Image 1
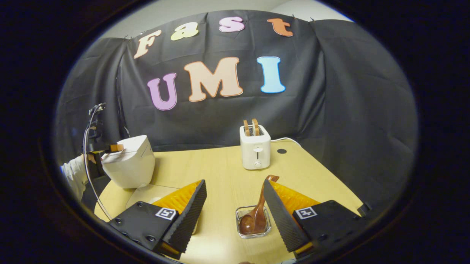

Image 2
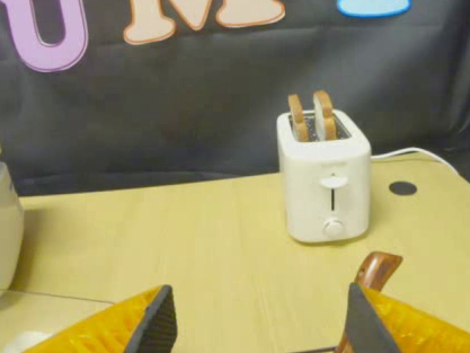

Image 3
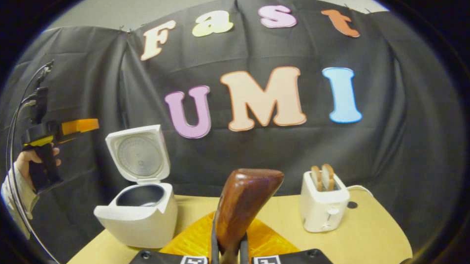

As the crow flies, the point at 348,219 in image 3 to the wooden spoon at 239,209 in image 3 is 57.7 cm.
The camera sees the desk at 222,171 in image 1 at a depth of 51.5 cm.
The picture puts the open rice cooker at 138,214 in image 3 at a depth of 28.8 cm.
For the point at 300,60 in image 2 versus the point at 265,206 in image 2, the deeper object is the point at 300,60 in image 2.
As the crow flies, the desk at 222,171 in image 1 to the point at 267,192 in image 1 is 42.5 cm.
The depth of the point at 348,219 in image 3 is 36.7 cm.
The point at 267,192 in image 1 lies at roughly 11.9 cm from the camera.
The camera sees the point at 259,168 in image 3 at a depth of 73.8 cm.
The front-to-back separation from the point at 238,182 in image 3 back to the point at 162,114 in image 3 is 65.9 cm.
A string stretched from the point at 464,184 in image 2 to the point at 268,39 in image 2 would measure 52.4 cm.
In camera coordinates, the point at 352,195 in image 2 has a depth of 47.1 cm.
